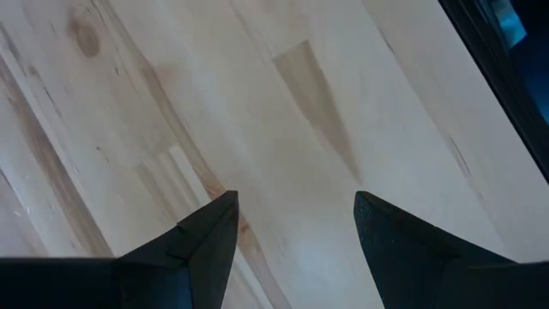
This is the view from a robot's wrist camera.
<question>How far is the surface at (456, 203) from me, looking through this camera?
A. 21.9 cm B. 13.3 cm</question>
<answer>A. 21.9 cm</answer>
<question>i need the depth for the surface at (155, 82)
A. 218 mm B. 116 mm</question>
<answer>A. 218 mm</answer>
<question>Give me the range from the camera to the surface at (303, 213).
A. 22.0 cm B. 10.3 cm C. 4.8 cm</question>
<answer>A. 22.0 cm</answer>
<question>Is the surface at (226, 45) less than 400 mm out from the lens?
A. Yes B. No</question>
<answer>A. Yes</answer>
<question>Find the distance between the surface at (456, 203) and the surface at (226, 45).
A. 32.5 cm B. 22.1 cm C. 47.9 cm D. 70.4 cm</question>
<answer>B. 22.1 cm</answer>
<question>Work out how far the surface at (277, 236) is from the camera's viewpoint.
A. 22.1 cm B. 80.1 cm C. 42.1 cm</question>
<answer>A. 22.1 cm</answer>
